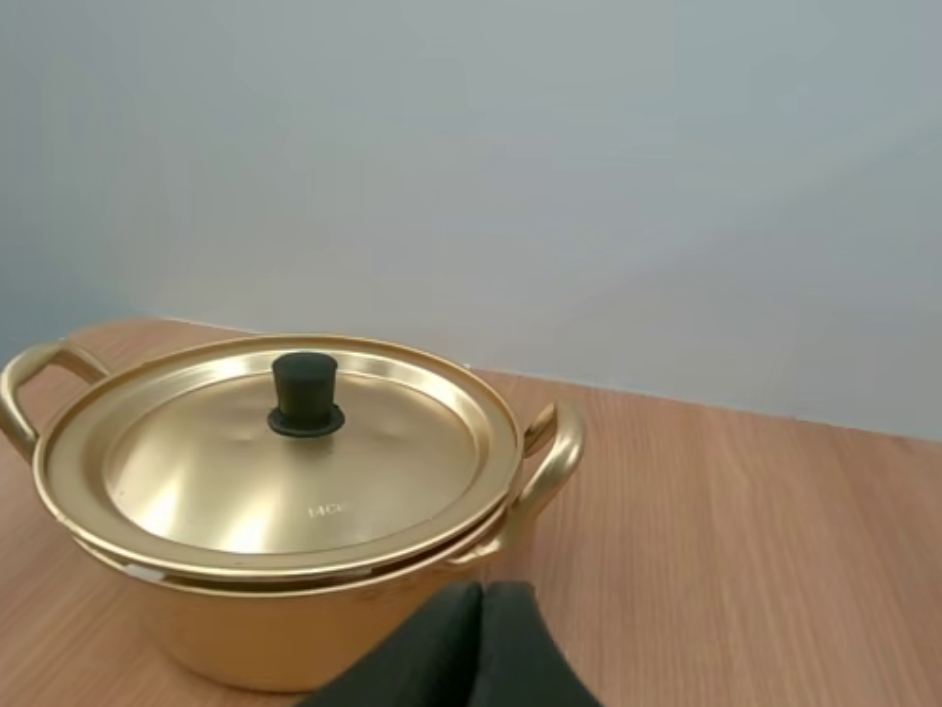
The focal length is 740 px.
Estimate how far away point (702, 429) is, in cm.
47.3
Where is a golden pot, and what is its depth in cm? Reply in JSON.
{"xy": [285, 489], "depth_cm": 24.8}
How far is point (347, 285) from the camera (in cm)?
48.8
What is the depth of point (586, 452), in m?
0.435
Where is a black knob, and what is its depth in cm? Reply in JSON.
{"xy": [307, 414], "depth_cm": 27.3}
